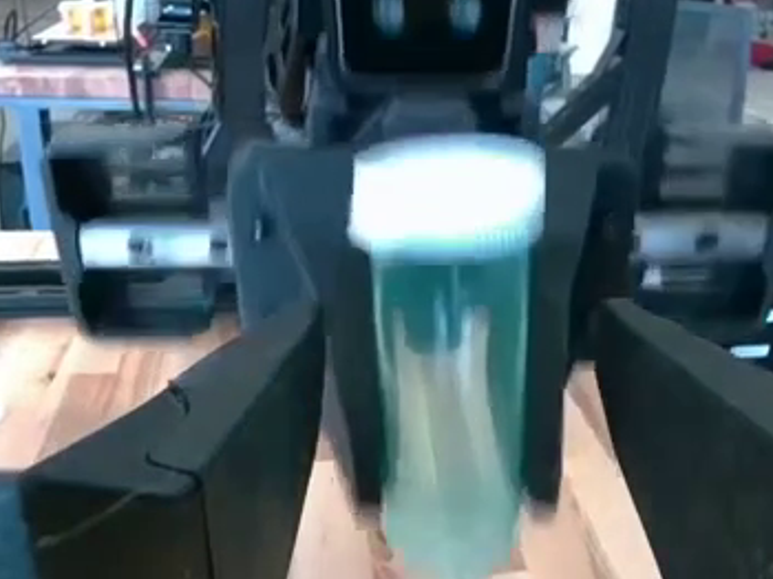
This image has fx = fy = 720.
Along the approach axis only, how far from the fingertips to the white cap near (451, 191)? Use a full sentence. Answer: To be level with the white cap near (451, 191), the gripper must still advance 5 millimeters.
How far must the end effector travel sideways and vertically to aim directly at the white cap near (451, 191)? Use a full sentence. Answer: Aligning the claw with the white cap near (451, 191) in the gripper's own frame takes 4 millimeters left and 21 millimeters up.
